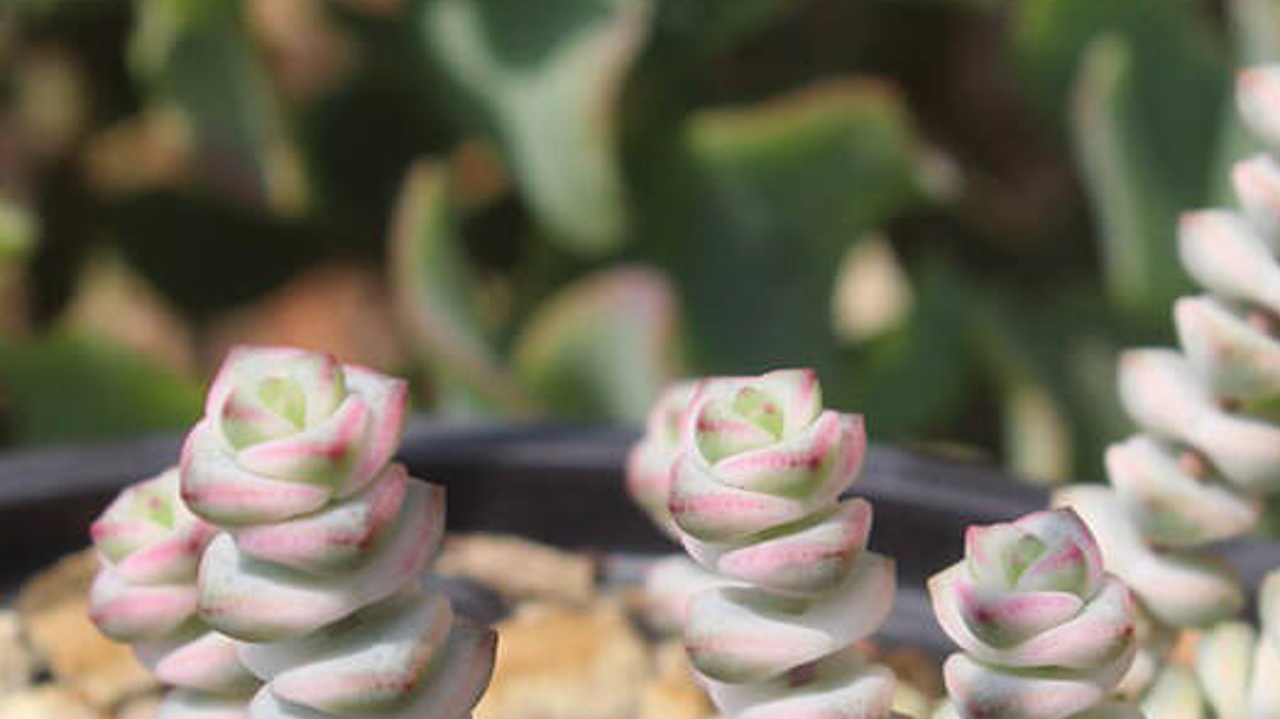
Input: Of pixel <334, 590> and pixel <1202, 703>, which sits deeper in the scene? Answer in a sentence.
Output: Comparing how far pixel <334, 590> and pixel <1202, 703> are from the camera, the farther is pixel <1202, 703>.
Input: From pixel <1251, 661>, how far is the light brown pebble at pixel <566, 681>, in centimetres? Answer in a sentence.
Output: The distance of pixel <1251, 661> from the light brown pebble at pixel <566, 681> is about 6.3 cm.
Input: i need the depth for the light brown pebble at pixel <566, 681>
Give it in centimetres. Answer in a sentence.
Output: The distance between the camera and the light brown pebble at pixel <566, 681> comes out to 34.1 cm.
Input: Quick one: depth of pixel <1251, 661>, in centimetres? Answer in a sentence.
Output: From where the picture was taken, pixel <1251, 661> is about 31.5 cm away.
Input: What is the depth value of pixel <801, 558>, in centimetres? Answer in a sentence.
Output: Along the camera's viewing axis, pixel <801, 558> is 25.2 cm out.
